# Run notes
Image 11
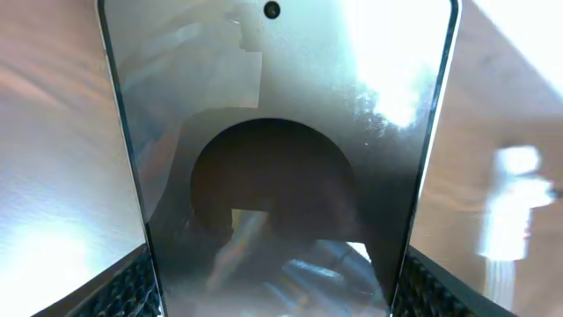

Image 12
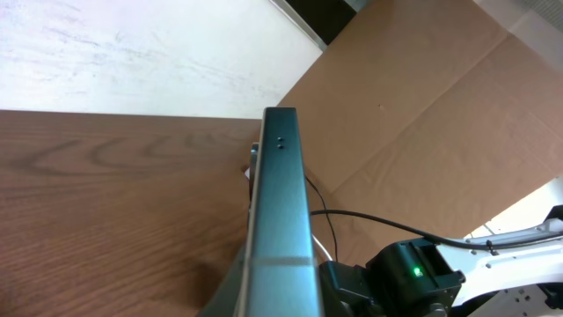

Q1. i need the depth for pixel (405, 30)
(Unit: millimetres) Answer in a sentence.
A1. Pixel (405, 30) lies at roughly 947 millimetres from the camera.

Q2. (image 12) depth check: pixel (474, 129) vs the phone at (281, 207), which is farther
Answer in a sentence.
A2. Of pixel (474, 129) and the phone at (281, 207), the camera is farther from pixel (474, 129).

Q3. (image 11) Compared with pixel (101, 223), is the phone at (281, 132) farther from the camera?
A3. Nope

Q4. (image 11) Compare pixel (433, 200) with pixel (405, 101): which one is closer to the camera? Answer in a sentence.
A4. Between pixel (433, 200) and pixel (405, 101), the one closer to the camera is pixel (405, 101).

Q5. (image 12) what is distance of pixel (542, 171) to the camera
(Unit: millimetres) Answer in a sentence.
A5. Pixel (542, 171) appears at a camera distance of 831 millimetres.

